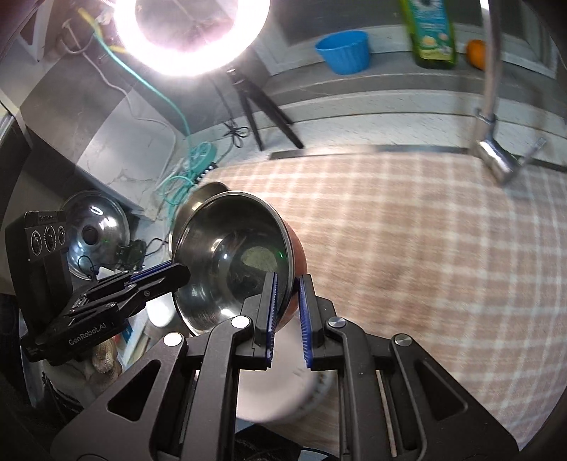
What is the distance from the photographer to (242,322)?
76 millimetres

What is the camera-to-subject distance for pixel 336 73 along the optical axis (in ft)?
1.176

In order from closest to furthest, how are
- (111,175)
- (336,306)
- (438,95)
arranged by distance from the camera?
(336,306) < (438,95) < (111,175)

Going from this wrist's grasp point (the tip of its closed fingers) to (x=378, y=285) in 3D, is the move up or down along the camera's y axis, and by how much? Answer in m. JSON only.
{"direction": "down", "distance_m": 0.032}

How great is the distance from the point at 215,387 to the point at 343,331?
0.161ft

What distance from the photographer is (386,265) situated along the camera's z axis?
0.228 meters

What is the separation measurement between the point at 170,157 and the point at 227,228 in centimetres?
61.3

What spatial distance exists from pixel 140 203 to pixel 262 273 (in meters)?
0.601

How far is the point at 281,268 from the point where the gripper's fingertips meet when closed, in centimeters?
2.3

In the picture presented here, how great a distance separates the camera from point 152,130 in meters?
0.562

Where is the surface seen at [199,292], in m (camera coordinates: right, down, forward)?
(-0.068, 0.054, 0.161)

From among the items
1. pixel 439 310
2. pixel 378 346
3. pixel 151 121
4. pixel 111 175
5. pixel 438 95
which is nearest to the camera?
pixel 378 346

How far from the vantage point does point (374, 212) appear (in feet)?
0.860

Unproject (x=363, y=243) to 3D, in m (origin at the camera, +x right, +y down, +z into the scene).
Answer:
(0.095, 0.023, 0.253)

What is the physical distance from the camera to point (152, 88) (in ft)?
1.089

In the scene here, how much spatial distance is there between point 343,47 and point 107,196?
80.9cm

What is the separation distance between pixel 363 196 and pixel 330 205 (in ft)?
0.154

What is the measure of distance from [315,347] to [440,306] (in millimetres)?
196

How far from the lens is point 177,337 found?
0.211ft

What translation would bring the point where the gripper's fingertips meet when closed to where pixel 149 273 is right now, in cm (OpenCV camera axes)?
(-11.5, 0.5, 2.5)

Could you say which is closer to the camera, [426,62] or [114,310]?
[114,310]

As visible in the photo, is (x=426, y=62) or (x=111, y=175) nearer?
(x=426, y=62)

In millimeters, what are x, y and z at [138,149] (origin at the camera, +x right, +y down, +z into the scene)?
(-449, -230, 535)

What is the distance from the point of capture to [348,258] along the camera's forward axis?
254 mm

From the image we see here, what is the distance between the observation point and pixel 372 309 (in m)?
0.215

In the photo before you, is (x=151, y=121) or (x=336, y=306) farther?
(x=151, y=121)

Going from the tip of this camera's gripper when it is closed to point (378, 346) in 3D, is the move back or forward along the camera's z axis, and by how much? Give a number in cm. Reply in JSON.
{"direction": "back", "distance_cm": 6.3}
